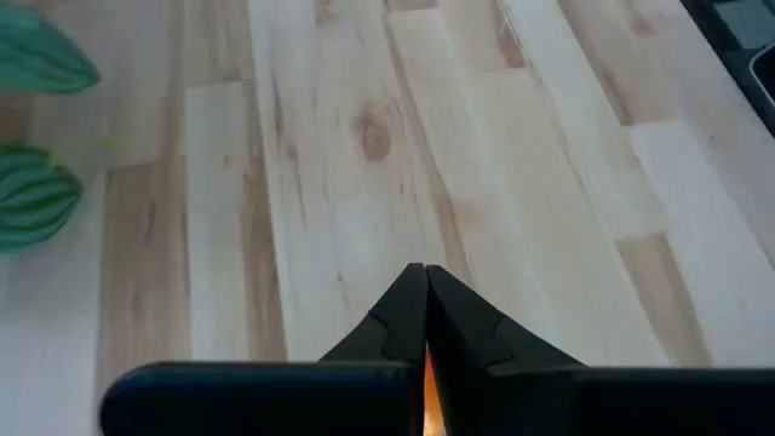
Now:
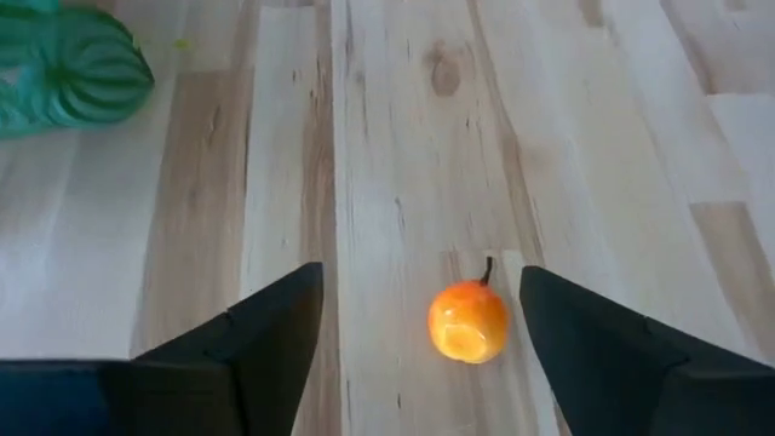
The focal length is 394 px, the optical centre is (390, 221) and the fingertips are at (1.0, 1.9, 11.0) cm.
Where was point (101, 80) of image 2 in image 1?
[24, 206]
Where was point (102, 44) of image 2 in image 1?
[20, 172]
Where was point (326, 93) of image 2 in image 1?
[260, 173]
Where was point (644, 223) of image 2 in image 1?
[575, 266]
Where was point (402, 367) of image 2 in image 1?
out of view
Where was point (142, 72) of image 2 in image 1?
[67, 184]
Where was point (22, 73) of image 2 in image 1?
out of view
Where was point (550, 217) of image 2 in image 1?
[487, 272]
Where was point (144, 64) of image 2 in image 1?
[69, 176]
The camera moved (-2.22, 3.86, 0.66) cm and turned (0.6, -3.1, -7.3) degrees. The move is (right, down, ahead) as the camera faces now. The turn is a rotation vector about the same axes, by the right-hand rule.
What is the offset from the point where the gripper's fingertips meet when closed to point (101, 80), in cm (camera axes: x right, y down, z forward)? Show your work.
In image 1: (24, 206)
Lens distortion: small
Without the rotation = (24, 206) rotated by (-0.6, 3.1, 7.3) degrees = (66, 168)
Shift in y = 168 − 80 = 88 px
Pixels from centre = 168 − 221 = -53 px
Depth = (focal length × move down − pixels from centre × move ahead) / shift = (394 × 3.86 − (-53) × 0.66) / 88 = (1520.84 − (-34.98)) / 88 = 1555.82 / 88 = 17.7 cm
Right of the camera ≈ -13.2 cm
Down from the camera ≈ -6.4 cm
From the fingertips = (right, down, depth) − fingertips = (-13.2, -6.4, 17.7) − (1.0, 1.9, 11.0) = (-14.2, -8.3, 6.7) cm
Would the fingertips close on that exact spot? no
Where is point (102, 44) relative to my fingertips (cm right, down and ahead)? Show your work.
In image 1: (20, 172)
Lens distortion: small
Without the rotation = (20, 172) rotated by (-0.6, 3.1, 7.3) degrees = (67, 135)
Shift in y = 135 − 44 = 91 px
Pixels from centre = 135 − 221 = -86 px
Depth = (focal length × move down − pixels from centre × move ahead) / shift = (394 × 3.86 − (-86) × 0.66) / 91 = (1520.84 − (-56.76)) / 91 = 1577.6 / 91 = 17.3 cm
Right of the camera ≈ -12.8 cm
Down from the camera ≈ -8.0 cm
From the fingertips = (right, down, depth) − fingertips = (-12.8, -8.0, 17.3) − (1.0, 1.9, 11.0) = (-13.8, -9.9, 6.3) cm
Would the fingertips close on that exact spot? no
